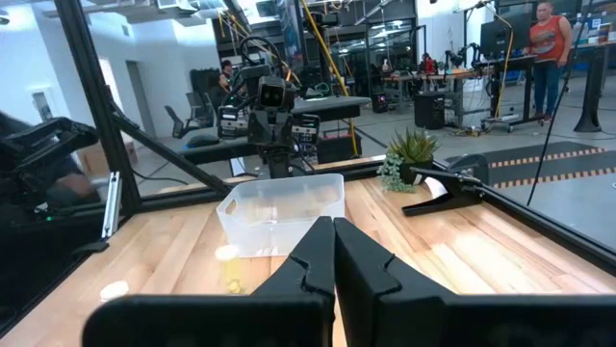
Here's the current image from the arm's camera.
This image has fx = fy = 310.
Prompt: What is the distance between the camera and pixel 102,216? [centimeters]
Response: Roughly 71.4 centimeters.

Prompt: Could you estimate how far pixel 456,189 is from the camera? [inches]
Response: Roughly 21.8 inches.

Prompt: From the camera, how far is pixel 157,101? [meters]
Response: Roughly 4.633 meters.

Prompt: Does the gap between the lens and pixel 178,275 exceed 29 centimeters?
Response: Yes.

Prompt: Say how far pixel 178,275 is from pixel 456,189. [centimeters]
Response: Roughly 48.6 centimeters.

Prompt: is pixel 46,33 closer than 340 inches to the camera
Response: Yes.

